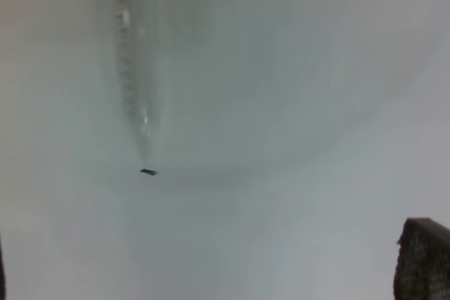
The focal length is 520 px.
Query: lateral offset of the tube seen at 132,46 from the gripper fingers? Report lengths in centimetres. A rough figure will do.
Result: 2 centimetres left
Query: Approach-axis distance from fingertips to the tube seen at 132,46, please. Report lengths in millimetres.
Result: 143 millimetres
